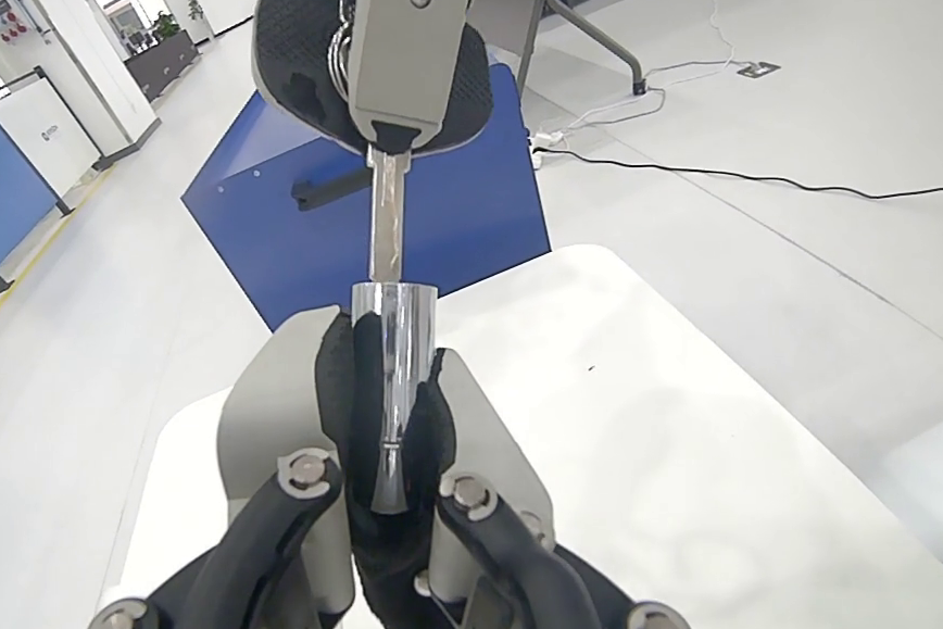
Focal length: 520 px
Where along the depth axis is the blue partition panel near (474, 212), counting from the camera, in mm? about 640 mm
